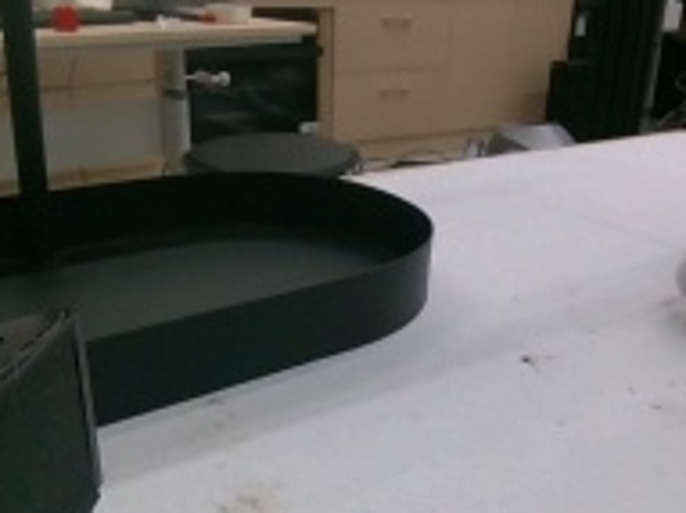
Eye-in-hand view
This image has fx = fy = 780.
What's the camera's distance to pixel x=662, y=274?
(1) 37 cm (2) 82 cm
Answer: 1
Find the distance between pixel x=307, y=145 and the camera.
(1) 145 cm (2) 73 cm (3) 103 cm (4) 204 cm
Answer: 1
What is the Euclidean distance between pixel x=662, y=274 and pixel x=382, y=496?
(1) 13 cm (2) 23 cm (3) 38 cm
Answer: 2
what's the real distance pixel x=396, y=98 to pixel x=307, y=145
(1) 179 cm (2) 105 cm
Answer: 1
